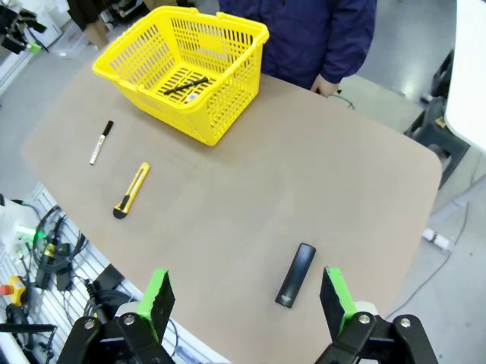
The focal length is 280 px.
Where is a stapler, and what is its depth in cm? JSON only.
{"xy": [296, 274], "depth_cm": 44.1}
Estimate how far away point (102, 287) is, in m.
0.666
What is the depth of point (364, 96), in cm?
172.9
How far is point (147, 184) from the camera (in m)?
0.607
